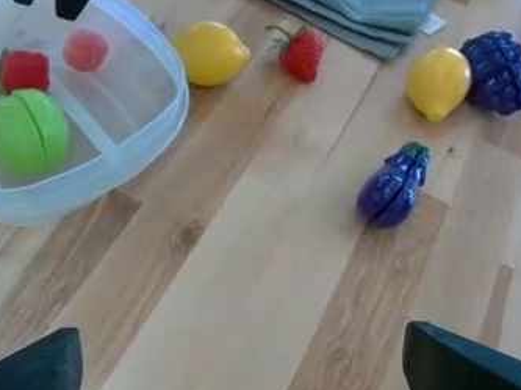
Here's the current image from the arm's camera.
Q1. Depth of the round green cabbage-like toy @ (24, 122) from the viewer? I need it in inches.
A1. 11.3 inches

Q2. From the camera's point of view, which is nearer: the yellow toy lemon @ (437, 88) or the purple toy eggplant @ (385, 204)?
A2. The purple toy eggplant

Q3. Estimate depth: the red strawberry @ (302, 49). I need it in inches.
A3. 14.8 inches

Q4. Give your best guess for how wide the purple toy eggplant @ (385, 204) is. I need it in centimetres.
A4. 2.9 centimetres

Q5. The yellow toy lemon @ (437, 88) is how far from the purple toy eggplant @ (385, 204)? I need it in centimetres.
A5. 11.7 centimetres

